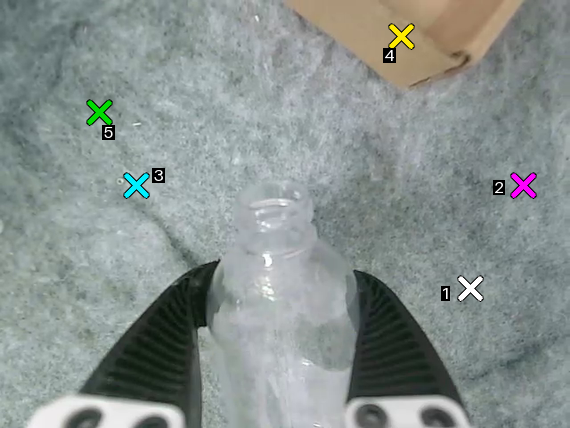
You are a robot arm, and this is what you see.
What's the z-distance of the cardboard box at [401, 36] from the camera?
~12 centimetres
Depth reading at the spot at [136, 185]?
~16 centimetres
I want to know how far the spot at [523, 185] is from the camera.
~17 centimetres
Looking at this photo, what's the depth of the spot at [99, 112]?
~16 centimetres
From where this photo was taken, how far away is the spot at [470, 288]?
~18 centimetres
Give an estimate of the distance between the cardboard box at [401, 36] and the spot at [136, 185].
~11 centimetres
